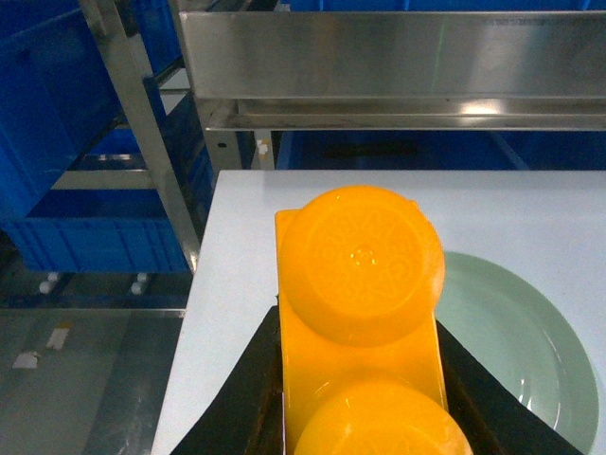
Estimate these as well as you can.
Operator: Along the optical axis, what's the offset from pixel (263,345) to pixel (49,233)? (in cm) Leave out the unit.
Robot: 79.8
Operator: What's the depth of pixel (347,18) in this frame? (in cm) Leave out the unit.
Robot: 29.8
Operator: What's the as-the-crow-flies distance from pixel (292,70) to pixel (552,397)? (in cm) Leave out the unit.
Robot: 32.2
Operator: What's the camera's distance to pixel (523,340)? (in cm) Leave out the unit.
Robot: 30.0
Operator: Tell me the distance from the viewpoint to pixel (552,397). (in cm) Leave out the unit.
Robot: 27.1
